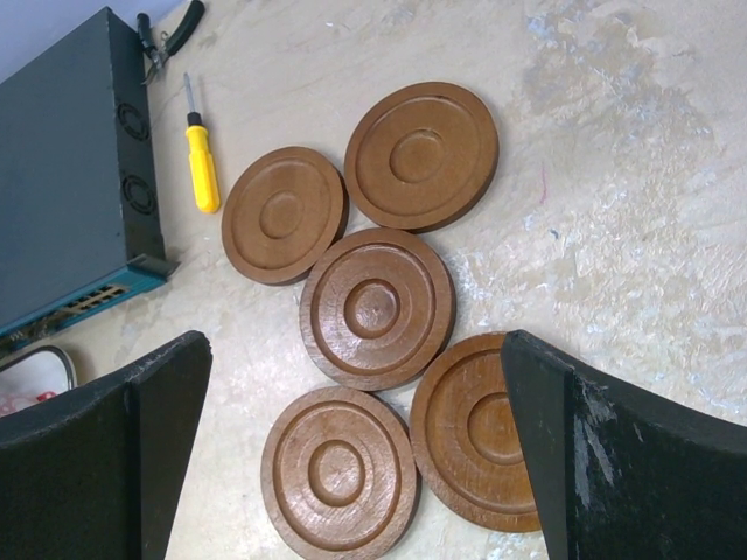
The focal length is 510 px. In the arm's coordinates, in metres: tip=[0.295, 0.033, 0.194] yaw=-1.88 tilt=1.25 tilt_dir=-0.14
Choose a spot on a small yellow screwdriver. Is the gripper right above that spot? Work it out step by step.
Small yellow screwdriver: pixel (201, 160)
Where the gripper would land: (492, 395)
Error right in the image ≈ -0.221 m
Error up in the image ≈ 0.203 m
Image right, in the arm's axes = (cos(yaw), sin(yaw)) = (cos(-1.88), sin(-1.88)) = (-0.304, -0.953)
Image up, in the arm's axes = (-sin(yaw), cos(yaw)) = (0.953, -0.304)
Move = error right · image right + error up · image up = -0.221 · (-0.304, -0.953) + 0.203 · (0.953, -0.304) = (0.261, 0.149) m
Goal = tip + move = (0.295, 0.033) + (0.261, 0.149) = (0.556, 0.182) m
Length of the move = √(0.261² + 0.149²) = 0.301 m
Lined up (within 0.02 m)? 0.301 ≥ 0.02, so no
